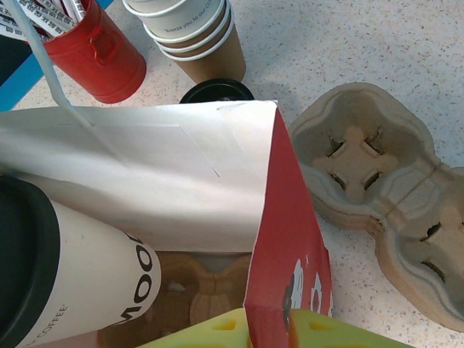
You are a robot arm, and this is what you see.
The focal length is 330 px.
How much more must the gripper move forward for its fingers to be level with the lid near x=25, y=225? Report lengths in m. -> 0.057 metres from the fingertips.
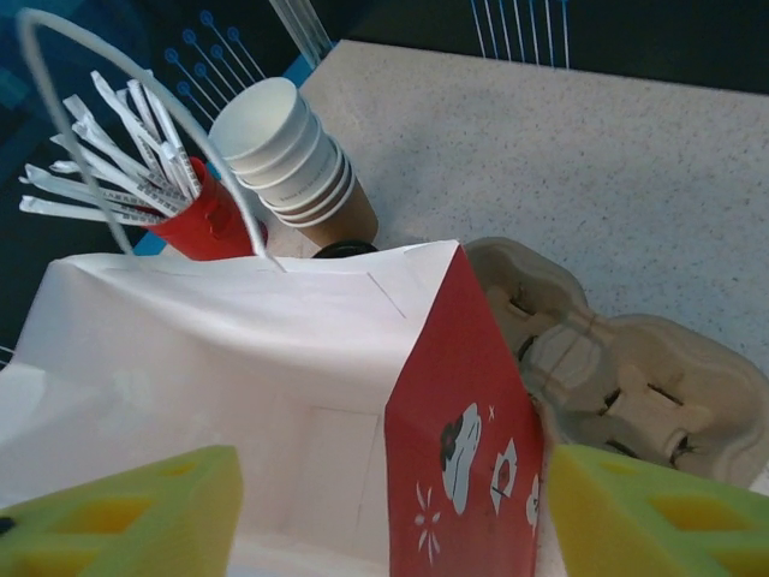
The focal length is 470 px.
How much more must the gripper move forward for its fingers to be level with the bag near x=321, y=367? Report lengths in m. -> 0.187 metres from the fingertips.
